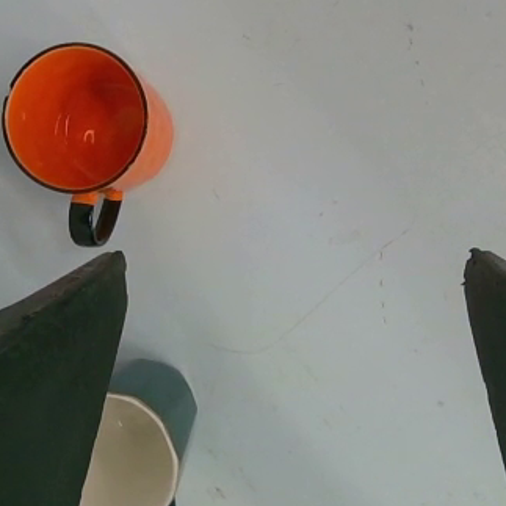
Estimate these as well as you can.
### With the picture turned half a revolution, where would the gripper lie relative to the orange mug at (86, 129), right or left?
left

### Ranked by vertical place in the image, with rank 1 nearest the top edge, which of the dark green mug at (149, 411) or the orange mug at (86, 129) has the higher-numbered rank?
the dark green mug

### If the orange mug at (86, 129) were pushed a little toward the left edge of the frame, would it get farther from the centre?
yes

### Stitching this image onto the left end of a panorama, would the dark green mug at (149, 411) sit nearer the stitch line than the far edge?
no

